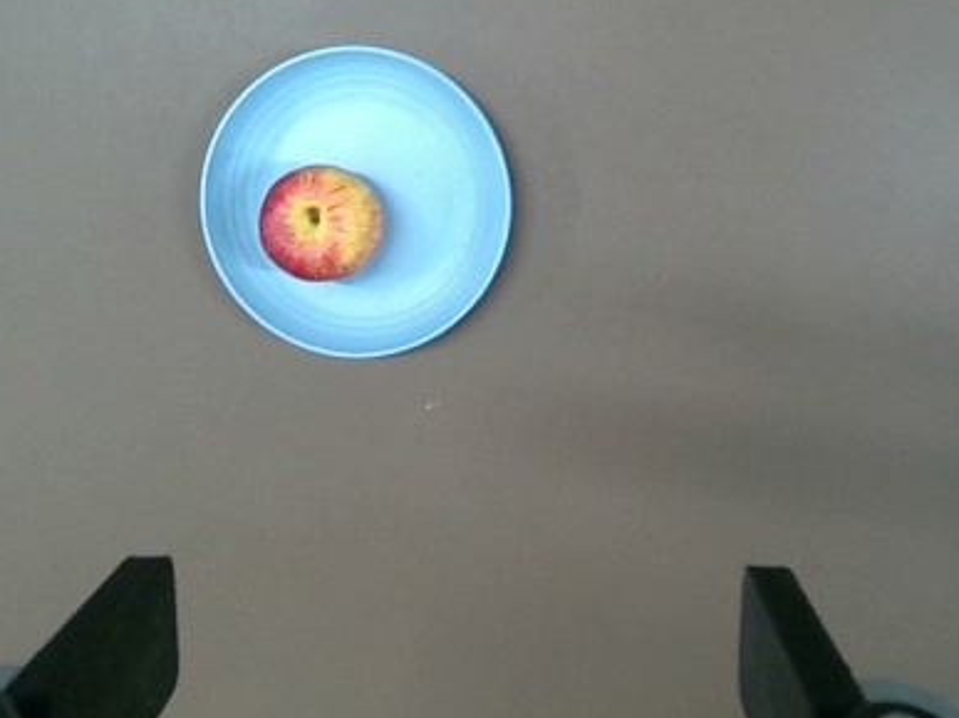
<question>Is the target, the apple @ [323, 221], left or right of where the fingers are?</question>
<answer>left</answer>
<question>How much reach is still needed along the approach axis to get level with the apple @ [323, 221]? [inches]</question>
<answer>16.4</answer>
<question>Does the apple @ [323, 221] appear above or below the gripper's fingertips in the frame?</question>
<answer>above</answer>
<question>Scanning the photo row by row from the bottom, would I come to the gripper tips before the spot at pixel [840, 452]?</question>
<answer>yes</answer>
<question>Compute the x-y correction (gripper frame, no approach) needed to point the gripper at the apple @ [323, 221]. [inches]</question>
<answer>4.3 to the left; 1.9 up</answer>
